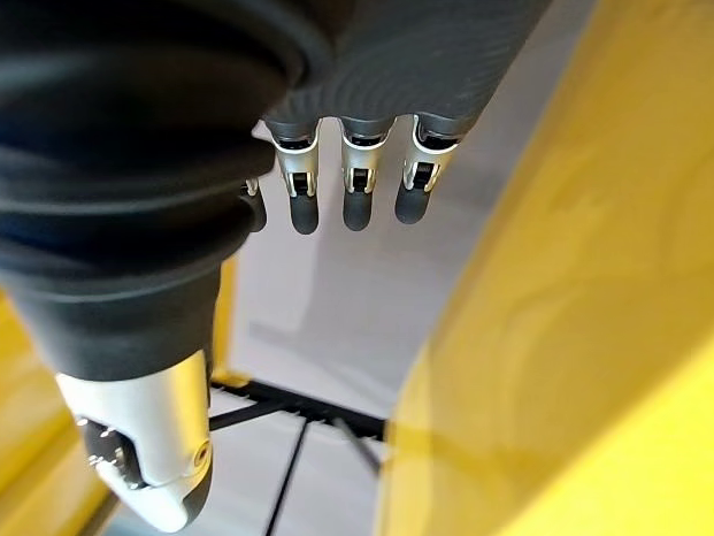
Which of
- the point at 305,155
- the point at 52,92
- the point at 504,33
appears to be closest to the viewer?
the point at 52,92

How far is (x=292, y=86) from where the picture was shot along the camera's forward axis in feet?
0.224

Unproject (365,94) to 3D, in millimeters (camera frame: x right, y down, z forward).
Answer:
(2, -39, 85)

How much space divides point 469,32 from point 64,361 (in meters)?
0.097

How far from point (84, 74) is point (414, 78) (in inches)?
2.46

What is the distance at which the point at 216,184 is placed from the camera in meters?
0.058

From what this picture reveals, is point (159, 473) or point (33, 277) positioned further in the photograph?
point (159, 473)

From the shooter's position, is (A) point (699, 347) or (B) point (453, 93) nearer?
(B) point (453, 93)

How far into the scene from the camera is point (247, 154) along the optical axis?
62 mm

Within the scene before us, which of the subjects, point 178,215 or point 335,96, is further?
point 335,96

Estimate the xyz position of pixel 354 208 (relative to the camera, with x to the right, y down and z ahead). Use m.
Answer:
(-0.001, -0.027, 0.168)

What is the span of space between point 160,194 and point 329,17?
0.038 meters

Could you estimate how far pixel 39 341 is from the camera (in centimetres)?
5.9

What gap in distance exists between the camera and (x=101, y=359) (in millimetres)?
63

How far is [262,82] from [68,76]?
2.6cm

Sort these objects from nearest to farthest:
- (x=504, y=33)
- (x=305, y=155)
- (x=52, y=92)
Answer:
(x=52, y=92), (x=504, y=33), (x=305, y=155)

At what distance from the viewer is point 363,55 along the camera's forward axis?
0.075 m

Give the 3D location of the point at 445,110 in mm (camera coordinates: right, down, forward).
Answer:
(22, -39, 93)

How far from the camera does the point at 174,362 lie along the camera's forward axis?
0.070 m

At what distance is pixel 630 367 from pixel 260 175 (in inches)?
8.15

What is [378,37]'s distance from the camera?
0.235 feet

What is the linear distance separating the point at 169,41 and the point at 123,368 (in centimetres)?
5.4

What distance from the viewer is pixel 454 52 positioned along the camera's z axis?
0.078 metres
